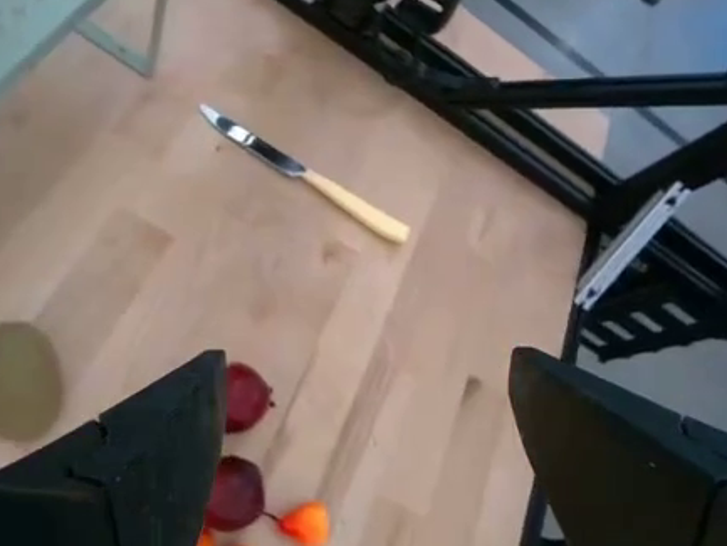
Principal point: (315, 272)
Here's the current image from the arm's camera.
Express the kiwi's location in a fingertip-centered frame whose axes match the camera (x right, y up, z backward). Units: millimetres. (-186, -30, -202)
